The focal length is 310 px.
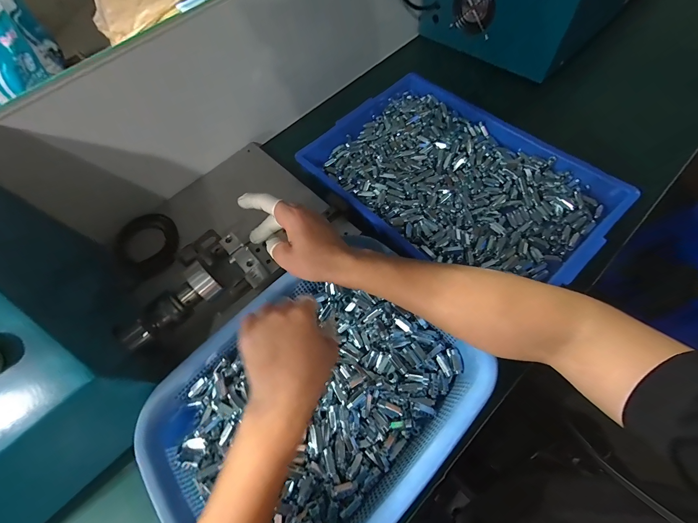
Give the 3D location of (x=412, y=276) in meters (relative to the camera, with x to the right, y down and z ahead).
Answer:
(0.062, 0.014, 0.297)

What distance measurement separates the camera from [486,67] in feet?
2.058

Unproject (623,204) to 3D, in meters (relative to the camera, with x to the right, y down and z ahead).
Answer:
(0.386, -0.080, 0.429)

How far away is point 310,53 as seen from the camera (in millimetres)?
544

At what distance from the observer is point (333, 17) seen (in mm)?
526

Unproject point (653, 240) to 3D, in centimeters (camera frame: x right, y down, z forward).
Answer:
(74.0, -5.0, 74.0)

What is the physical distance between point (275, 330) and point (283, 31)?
0.491 m

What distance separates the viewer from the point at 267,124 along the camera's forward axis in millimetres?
561

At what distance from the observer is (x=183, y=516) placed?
27.8cm

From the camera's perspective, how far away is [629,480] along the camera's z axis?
0.757ft

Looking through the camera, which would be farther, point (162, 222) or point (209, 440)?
point (162, 222)

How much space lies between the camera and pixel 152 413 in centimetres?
31.1

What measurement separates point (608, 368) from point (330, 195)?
38.1 centimetres

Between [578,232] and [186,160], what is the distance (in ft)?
2.030

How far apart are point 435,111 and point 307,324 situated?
18.27 inches

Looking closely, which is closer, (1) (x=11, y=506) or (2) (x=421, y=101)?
(1) (x=11, y=506)

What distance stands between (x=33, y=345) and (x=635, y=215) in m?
1.063

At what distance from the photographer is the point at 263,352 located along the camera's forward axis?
0.871ft

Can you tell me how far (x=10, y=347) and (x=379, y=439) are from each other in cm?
34.2

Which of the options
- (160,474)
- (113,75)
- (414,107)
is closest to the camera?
(160,474)

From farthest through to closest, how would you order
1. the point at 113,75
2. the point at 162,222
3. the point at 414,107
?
1. the point at 414,107
2. the point at 162,222
3. the point at 113,75

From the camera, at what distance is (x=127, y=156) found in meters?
0.462

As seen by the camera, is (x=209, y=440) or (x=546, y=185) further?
(x=546, y=185)
